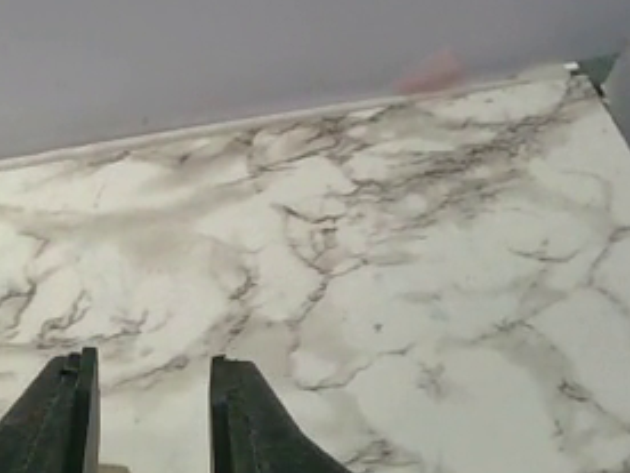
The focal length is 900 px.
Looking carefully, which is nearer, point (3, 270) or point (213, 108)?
point (3, 270)

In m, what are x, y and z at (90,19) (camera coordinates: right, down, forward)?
(-0.105, -0.101, 0.412)

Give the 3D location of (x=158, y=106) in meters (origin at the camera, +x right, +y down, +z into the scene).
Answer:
(-0.082, -0.068, 0.466)

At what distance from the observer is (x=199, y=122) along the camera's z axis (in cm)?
48.1

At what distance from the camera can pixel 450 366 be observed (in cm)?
40.8

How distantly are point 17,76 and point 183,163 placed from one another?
95 millimetres

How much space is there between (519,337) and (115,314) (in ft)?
0.61

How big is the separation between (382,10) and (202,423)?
22.4 cm

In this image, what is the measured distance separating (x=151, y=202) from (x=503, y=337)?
0.594 feet

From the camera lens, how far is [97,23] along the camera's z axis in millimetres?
414

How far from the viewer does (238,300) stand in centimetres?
41.9

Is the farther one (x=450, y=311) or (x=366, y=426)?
(x=450, y=311)

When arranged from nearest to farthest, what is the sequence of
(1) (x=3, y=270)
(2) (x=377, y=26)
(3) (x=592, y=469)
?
1. (3) (x=592, y=469)
2. (1) (x=3, y=270)
3. (2) (x=377, y=26)

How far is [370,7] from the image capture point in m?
0.46

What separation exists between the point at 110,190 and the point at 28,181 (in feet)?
0.14

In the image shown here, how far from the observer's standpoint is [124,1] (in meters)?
0.41

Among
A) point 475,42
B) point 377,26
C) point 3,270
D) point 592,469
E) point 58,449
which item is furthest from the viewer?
point 475,42

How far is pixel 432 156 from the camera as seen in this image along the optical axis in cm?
47.8

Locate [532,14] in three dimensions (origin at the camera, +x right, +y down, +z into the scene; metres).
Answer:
(0.113, -0.116, 0.493)

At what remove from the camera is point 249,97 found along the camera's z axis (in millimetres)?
480

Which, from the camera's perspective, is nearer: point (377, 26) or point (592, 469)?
point (592, 469)

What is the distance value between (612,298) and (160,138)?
9.36 inches

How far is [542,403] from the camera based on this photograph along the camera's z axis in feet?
1.32
